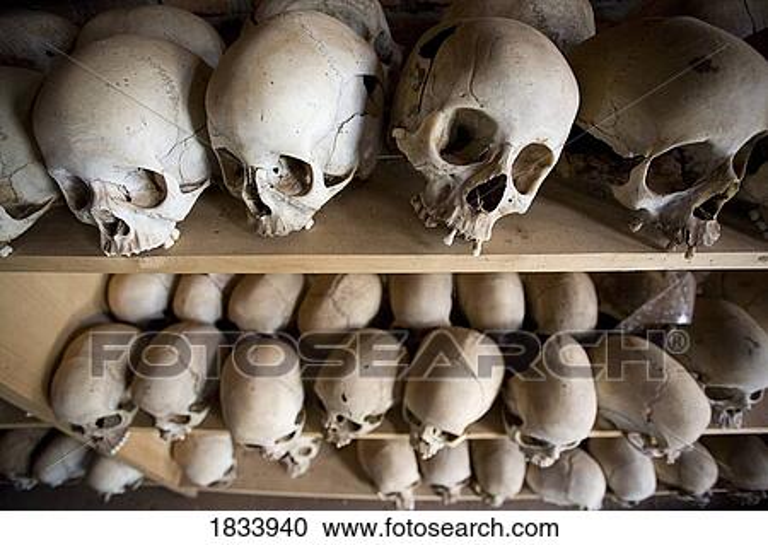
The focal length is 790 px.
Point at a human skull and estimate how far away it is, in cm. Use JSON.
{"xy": [482, 122], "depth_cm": 60.2}
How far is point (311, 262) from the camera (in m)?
0.637
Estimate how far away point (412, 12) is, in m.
0.819
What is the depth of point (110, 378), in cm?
86.9
